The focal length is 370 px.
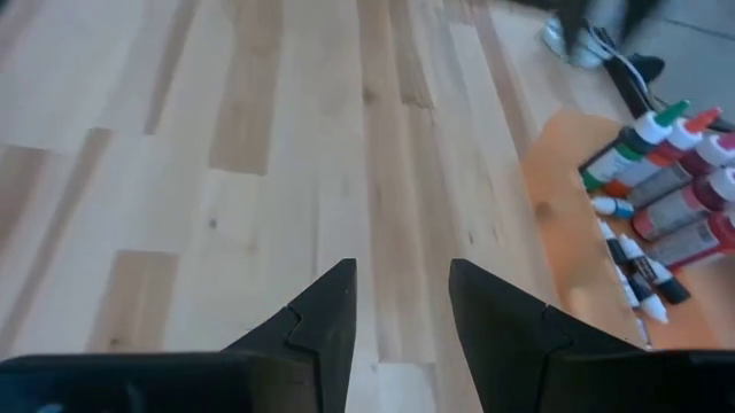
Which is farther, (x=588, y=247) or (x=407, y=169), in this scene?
(x=407, y=169)

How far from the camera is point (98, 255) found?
241mm

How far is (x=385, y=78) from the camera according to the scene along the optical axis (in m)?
0.415

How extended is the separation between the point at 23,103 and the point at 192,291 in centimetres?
20.1

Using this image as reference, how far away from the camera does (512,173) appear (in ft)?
1.290

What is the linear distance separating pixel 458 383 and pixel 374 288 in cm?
8.9

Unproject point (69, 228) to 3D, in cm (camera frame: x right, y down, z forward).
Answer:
(-19.7, 1.3, 24.5)

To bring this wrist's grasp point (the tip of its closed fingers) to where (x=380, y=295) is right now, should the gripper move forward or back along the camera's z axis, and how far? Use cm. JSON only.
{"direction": "forward", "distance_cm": 17.3}

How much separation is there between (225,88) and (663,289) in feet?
1.480

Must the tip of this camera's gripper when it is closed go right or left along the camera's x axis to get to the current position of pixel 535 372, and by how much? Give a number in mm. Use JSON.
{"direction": "right", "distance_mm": 17}

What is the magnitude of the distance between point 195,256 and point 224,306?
42 mm

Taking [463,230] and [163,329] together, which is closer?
[163,329]

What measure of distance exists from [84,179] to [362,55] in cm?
29.7

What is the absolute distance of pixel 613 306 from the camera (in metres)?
0.270

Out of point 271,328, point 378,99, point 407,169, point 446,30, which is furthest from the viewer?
point 446,30

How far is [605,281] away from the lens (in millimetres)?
278

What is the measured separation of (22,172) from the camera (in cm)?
25.5

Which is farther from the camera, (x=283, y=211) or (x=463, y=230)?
(x=463, y=230)

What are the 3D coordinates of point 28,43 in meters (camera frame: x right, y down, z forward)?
(-0.284, -0.139, 0.310)

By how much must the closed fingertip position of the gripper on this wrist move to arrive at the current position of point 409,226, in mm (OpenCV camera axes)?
(25, -4, 213)

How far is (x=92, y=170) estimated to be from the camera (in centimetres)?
26.9

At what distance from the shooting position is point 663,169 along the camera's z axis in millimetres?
379

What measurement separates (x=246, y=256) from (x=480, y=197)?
0.222 m

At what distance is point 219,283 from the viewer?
25.4 centimetres

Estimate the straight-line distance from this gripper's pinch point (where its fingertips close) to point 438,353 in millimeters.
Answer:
188

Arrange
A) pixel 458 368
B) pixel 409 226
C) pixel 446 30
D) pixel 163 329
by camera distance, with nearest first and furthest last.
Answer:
pixel 163 329 < pixel 458 368 < pixel 409 226 < pixel 446 30

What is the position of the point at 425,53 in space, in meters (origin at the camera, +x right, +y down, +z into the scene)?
(0.071, -0.194, 0.462)
